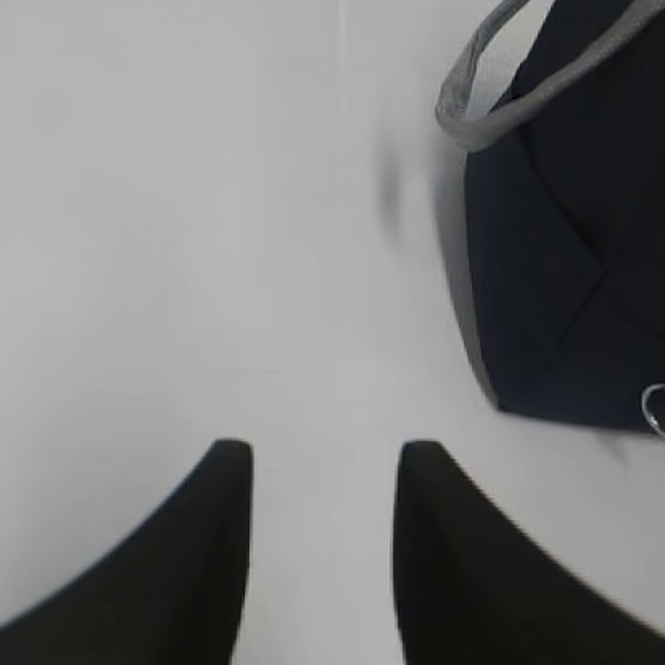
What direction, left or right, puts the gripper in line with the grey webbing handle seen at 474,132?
right
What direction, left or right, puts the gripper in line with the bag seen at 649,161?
right
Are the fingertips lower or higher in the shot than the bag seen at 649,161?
lower
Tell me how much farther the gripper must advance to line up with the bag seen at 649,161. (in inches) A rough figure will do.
about 9 in
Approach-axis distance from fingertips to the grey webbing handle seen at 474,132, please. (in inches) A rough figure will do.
about 12 in
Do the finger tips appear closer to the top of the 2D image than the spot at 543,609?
yes
